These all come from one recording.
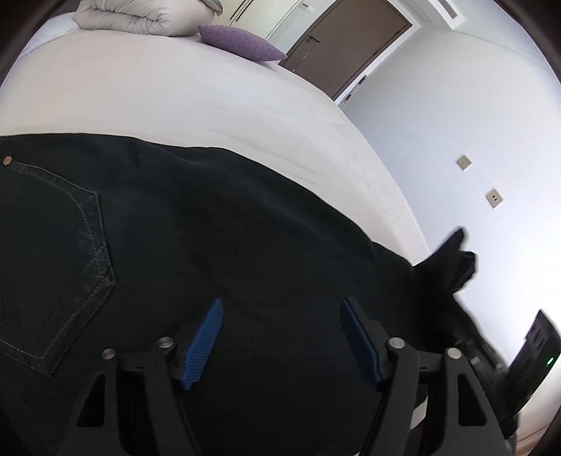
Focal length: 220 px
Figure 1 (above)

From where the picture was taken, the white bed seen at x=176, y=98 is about 24 cm away.
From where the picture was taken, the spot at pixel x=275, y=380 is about 11 cm away.
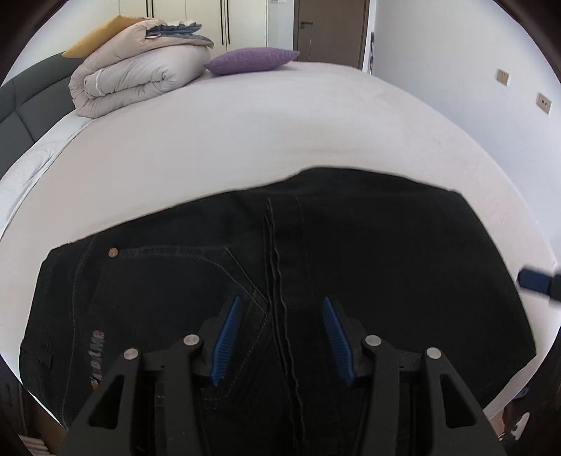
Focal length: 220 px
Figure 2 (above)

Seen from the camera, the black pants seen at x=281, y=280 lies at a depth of 15 cm.
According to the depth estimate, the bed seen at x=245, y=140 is 31 cm from the camera.
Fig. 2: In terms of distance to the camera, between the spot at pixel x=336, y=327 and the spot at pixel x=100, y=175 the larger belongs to the spot at pixel x=100, y=175.
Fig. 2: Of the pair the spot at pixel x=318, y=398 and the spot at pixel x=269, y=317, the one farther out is the spot at pixel x=269, y=317.
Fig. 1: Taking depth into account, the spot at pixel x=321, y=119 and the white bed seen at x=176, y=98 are 45 cm apart.
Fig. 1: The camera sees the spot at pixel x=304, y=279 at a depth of 17 cm.
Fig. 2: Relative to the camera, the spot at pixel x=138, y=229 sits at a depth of 19 cm.
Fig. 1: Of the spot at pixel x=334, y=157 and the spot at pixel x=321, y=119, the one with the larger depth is the spot at pixel x=321, y=119.
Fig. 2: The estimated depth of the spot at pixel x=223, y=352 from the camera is 8 cm.
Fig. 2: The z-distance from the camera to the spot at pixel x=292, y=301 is 14 cm.
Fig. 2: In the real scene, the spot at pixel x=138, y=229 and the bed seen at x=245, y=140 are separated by 21 cm, point to point.
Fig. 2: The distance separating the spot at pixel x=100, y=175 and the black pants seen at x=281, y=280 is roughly 40 cm.
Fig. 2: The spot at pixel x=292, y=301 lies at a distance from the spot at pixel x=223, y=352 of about 7 cm.
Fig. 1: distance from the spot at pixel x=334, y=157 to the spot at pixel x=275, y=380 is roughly 41 cm
